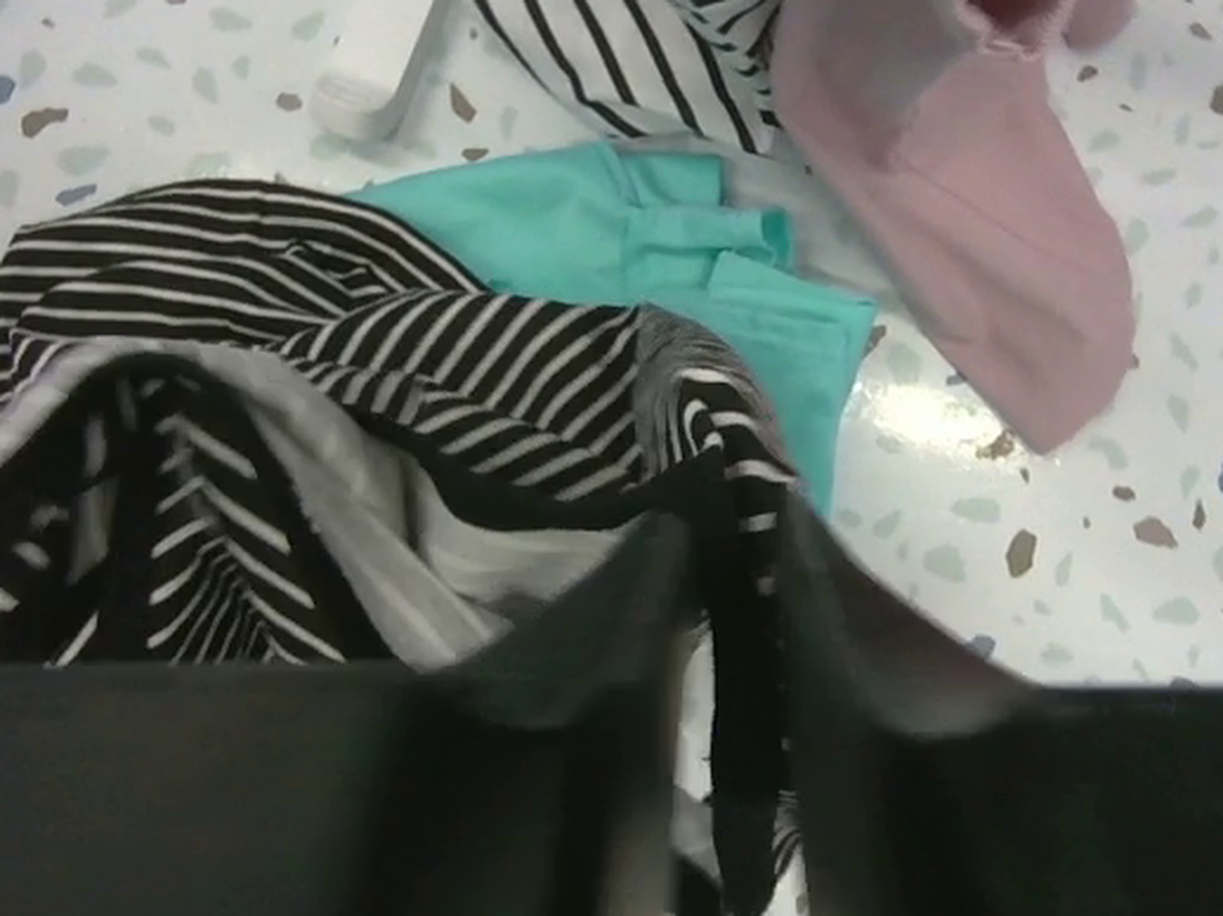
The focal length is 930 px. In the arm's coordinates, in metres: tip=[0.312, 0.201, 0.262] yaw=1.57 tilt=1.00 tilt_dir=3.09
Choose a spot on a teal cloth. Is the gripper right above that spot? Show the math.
Teal cloth: at (591, 223)
Where the gripper would land: (691, 510)
Error right in the image ~ -0.042 m
Error up in the image ~ 0.115 m
Image right, in the arm's axes = (cos(yaw), sin(yaw)) = (cos(1.57), sin(1.57)) = (0.001, 1.000)
Image up, in the arm's axes = (-sin(yaw), cos(yaw)) = (-1.000, 0.001)
Move = error right * image right + error up * image up = -0.042 * (0.001, 1.000) + 0.115 * (-1.000, 0.001) = (-0.115, -0.042) m
New position = tip + move = (0.312, 0.201) + (-0.115, -0.042) = (0.197, 0.159) m
Length of the move = sqrt((-0.115)**2 + (-0.042)**2) = 0.122 m
Lined up (within 0.02 m)? 0.122 >= 0.02, so no
